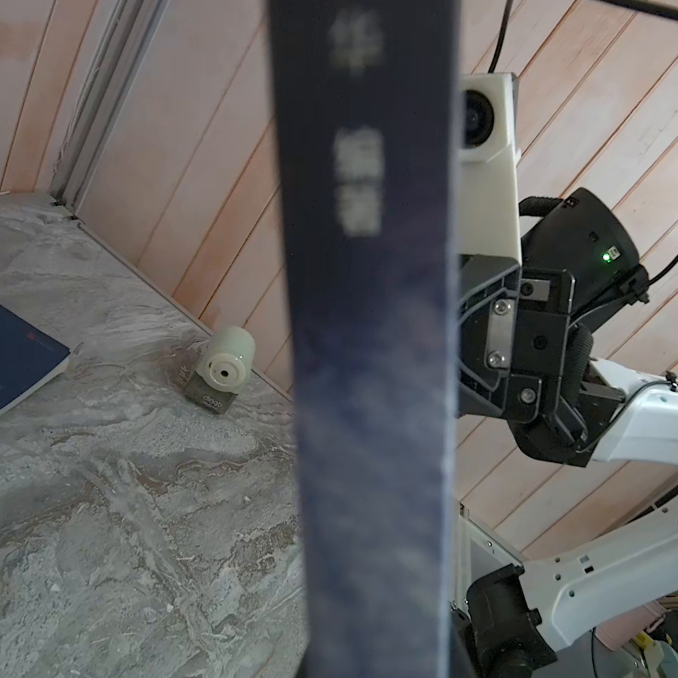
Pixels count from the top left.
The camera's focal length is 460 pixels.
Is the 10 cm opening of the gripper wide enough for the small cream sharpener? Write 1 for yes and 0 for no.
1

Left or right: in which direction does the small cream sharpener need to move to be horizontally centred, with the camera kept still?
right

